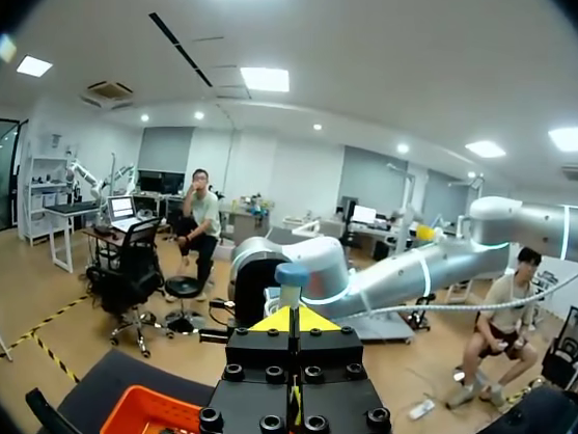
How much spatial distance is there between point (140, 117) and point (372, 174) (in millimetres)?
5663

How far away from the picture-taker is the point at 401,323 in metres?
1.875

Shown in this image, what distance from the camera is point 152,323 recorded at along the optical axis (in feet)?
4.447

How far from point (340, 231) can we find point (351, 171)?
1500 millimetres

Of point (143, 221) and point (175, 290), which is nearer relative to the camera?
point (143, 221)

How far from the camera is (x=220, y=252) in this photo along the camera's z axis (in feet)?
10.853

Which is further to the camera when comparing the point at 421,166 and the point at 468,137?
the point at 421,166

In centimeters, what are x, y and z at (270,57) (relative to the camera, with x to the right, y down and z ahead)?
(-21.0, -174.4, 194.1)

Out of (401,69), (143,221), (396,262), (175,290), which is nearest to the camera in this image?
(396,262)

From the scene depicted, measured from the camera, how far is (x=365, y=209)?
15.911 feet

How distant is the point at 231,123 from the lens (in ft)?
14.378

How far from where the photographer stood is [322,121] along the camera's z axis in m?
3.640

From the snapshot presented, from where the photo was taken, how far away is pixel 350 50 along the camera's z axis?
1.593m

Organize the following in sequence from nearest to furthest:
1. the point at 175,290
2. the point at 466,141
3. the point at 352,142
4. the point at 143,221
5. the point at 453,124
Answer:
the point at 143,221 → the point at 175,290 → the point at 453,124 → the point at 466,141 → the point at 352,142

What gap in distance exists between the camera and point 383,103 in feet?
8.455

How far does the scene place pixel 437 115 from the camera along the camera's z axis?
233.3 cm

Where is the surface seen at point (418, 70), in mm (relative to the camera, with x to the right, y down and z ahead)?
(1272, -1482, 1542)

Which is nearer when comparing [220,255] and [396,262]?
[396,262]

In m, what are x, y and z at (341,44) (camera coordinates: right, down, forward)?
(0.474, -1.599, 1.522)

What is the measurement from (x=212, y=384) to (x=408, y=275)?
4.473ft

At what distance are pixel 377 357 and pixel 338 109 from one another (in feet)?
11.133

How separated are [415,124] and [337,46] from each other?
2.056 meters

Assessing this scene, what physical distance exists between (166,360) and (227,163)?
4425 millimetres
